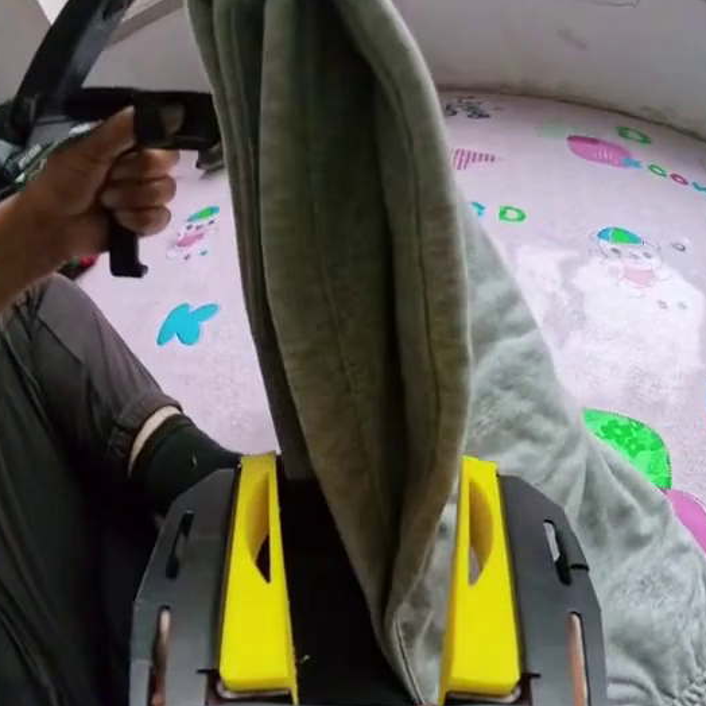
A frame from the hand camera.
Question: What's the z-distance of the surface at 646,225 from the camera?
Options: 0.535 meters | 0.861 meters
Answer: 0.535 meters

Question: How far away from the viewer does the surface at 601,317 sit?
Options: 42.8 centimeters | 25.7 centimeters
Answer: 42.8 centimeters

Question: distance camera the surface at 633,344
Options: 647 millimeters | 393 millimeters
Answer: 393 millimeters

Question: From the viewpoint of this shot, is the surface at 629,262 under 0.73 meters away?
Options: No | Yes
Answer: Yes

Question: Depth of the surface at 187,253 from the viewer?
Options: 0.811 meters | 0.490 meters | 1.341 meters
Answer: 0.811 meters

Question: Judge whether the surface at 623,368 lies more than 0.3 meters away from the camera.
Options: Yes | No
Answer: Yes

